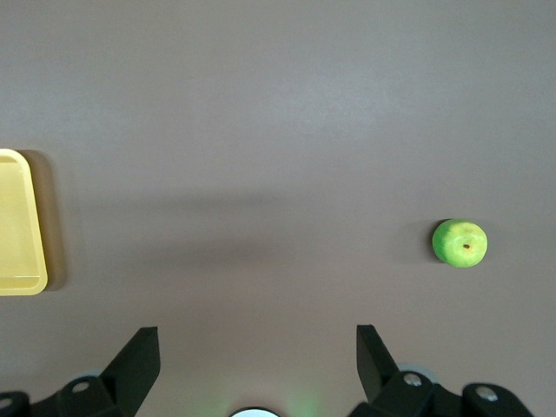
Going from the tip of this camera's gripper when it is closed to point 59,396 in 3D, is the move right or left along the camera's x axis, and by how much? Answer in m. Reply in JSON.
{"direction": "left", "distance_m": 0.055}

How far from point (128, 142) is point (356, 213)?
41.9cm

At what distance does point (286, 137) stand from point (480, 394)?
20.26 inches

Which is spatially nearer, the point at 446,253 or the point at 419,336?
the point at 446,253

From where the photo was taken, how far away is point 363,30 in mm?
541

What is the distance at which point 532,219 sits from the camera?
59.6 centimetres

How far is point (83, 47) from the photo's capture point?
1.812 feet

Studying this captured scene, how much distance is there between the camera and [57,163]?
0.590 m

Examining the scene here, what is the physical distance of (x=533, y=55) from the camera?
1.781 ft

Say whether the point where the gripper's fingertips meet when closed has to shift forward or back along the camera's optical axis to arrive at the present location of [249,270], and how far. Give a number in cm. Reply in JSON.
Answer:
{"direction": "forward", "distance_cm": 45.9}

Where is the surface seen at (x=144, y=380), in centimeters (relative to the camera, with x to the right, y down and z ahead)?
(-5.4, 6.9, 13.4)

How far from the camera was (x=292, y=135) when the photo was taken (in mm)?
575

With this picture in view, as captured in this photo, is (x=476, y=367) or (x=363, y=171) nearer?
(x=363, y=171)

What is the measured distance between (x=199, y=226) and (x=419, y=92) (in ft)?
1.453

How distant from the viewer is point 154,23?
1.784 feet

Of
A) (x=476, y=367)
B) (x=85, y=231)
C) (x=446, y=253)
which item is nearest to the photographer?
(x=446, y=253)

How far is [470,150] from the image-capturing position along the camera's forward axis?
22.63 inches

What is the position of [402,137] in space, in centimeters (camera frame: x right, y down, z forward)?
(21.0, -12.3, 57.3)

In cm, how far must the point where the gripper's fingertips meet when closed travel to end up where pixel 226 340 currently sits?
53.3

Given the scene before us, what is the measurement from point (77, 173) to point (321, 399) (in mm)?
635

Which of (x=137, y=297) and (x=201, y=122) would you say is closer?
(x=201, y=122)

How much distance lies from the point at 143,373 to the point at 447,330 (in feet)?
2.143

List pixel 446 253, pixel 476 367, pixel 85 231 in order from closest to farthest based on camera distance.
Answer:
pixel 446 253 → pixel 85 231 → pixel 476 367

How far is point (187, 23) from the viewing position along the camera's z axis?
1.782 ft

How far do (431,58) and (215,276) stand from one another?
1.740 feet

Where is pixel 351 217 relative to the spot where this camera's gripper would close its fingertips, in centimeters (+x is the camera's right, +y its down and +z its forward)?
(13.8, -4.6, 43.7)

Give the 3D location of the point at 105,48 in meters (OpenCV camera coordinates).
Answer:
(-0.289, -0.268, 0.552)
